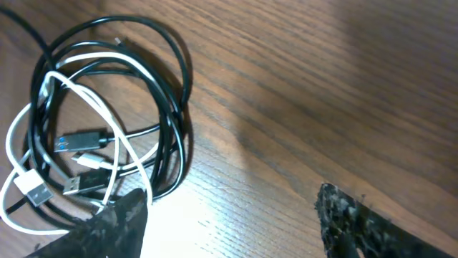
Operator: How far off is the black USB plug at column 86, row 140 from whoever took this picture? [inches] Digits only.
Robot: 7.1
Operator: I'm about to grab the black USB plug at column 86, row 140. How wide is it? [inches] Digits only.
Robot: 0.6
